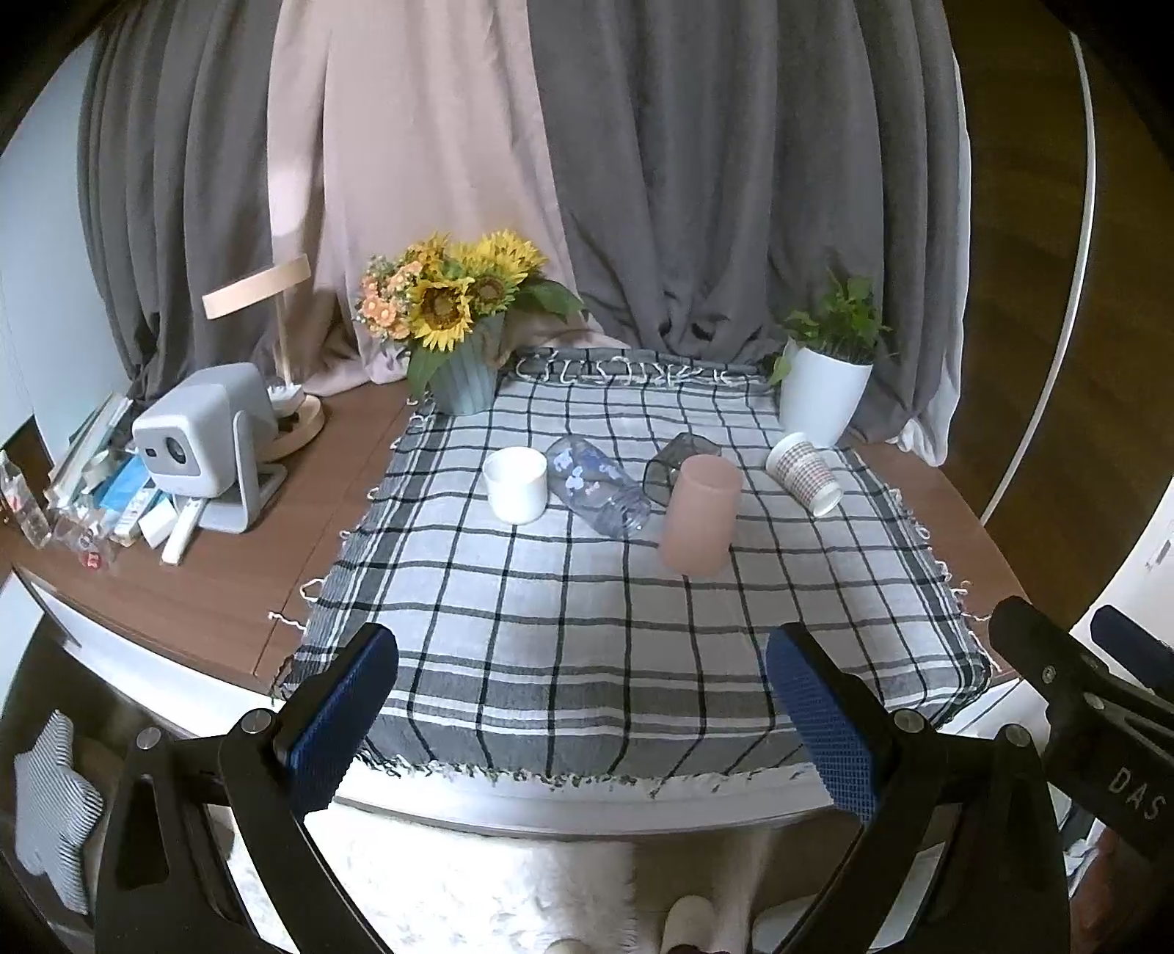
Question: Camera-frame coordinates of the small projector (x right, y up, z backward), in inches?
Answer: (-16.5, 2.6, -14.4)

